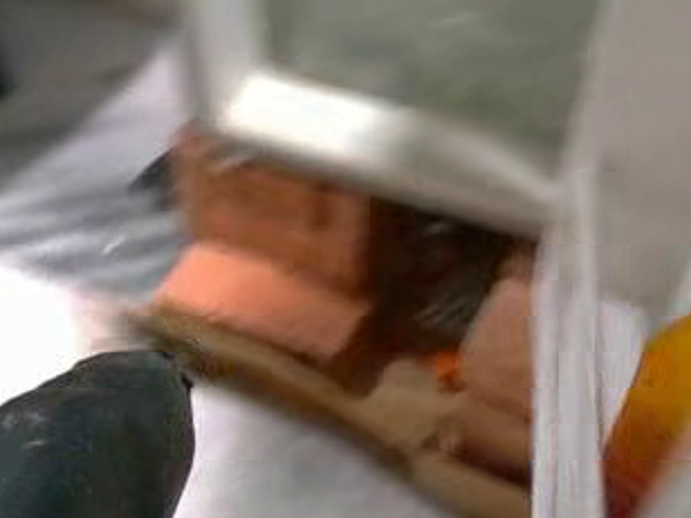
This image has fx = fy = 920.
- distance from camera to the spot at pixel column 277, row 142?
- About 86.3cm.
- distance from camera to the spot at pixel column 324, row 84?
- About 90.0cm.
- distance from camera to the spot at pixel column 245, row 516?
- About 86.7cm.
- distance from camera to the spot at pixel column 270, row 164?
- About 89.4cm.
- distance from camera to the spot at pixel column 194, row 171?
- About 94.2cm.
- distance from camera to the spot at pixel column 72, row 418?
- About 7.7cm.
